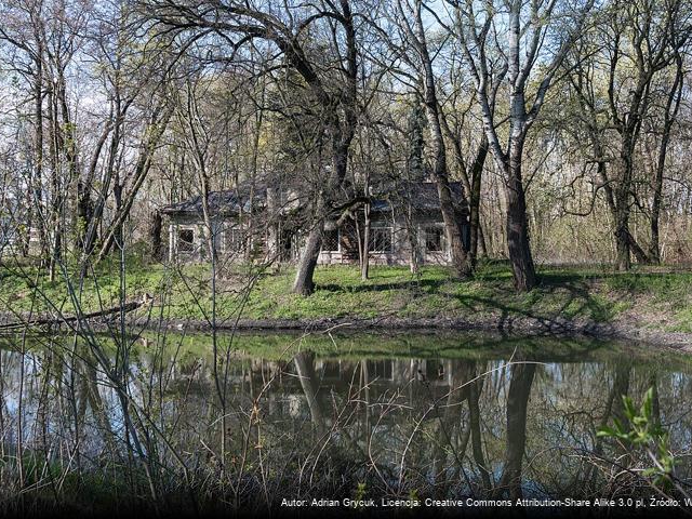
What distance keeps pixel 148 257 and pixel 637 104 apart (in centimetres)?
2014

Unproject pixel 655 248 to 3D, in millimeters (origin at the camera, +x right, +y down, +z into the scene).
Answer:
(11558, -424, 24986)

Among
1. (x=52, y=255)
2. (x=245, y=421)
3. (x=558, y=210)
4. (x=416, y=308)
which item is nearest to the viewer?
(x=52, y=255)

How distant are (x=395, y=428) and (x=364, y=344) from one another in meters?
8.97

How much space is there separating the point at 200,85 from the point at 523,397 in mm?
11166

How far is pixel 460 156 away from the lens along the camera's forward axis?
81.0ft

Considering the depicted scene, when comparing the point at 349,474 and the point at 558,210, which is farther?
the point at 558,210

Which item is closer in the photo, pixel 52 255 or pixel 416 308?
pixel 52 255

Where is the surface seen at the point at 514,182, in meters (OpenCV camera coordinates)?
(4.92, -2.26, 19.66)

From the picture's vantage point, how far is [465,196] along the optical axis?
24963 millimetres

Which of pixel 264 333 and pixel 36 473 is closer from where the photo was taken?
pixel 36 473

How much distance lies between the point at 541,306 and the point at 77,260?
16087 millimetres

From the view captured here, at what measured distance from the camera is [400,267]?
2662 centimetres

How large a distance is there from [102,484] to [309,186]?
44.0 feet

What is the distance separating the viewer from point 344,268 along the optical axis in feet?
89.2

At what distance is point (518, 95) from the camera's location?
1846 centimetres

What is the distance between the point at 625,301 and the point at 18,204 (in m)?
17.5

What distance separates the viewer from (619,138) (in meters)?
22.8

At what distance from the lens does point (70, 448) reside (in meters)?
5.14

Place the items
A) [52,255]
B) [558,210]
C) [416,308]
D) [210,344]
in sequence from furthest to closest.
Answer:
1. [558,210]
2. [416,308]
3. [210,344]
4. [52,255]

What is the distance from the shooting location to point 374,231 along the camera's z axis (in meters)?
28.8

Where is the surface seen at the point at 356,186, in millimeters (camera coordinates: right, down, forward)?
(305, -2145, 19795)

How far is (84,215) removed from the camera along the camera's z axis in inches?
293
